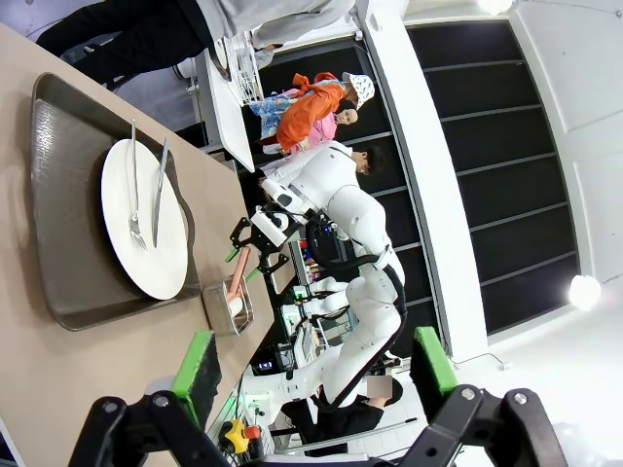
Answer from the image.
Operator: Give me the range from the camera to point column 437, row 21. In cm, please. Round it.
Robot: 443 centimetres or so.
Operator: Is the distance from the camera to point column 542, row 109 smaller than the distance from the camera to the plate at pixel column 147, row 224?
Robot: No.
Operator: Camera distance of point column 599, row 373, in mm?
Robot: I'd say 2961 millimetres.
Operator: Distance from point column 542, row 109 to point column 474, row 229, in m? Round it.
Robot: They're about 2.29 metres apart.
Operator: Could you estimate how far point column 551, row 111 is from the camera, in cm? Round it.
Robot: Roughly 421 centimetres from the viewpoint.
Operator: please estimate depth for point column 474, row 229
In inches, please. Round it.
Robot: The camera is 178 inches from point column 474, row 229.
